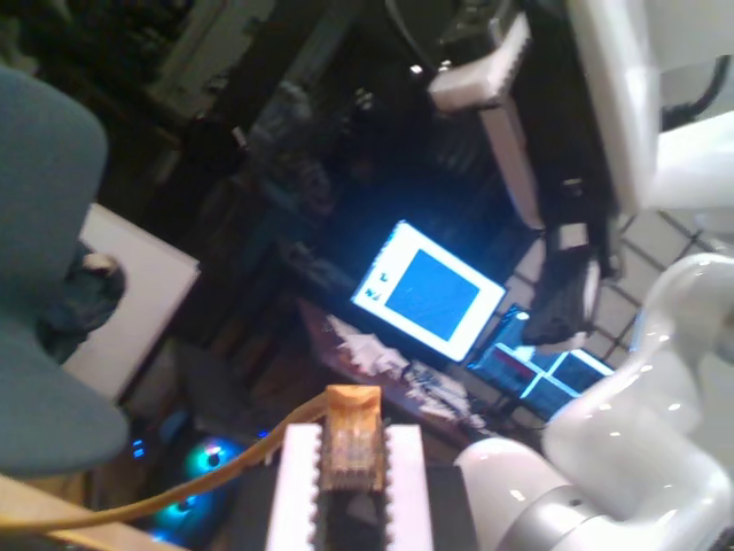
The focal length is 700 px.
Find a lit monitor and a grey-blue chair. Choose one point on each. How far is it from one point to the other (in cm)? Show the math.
Lit monitor: at (427, 289), depth ≈ 224.8 cm
Grey-blue chair: at (40, 287), depth ≈ 148.6 cm
Gap across the image ≈ 88.0 cm
Depth gap = 224.8 - 148.6 = 76.2 cm
Straight-line distance = sqrt(gap across the image^2 + depth gap^2) = sqrt(88.0^2 + 76.2^2) = 116.4 cm
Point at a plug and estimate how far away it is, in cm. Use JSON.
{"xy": [350, 442], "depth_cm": 12.5}
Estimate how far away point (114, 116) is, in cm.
254.5
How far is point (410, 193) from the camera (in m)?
2.893
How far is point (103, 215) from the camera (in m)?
1.948
